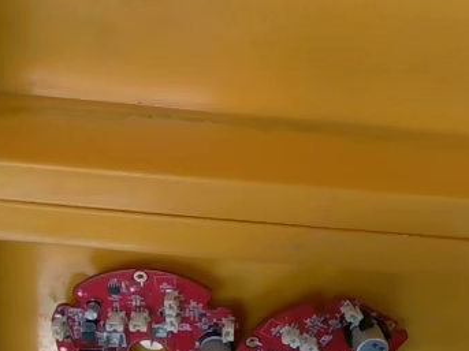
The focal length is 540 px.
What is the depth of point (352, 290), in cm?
26.8
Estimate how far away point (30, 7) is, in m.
0.228
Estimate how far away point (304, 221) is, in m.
0.189
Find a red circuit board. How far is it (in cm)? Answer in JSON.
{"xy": [126, 301], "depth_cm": 25.3}
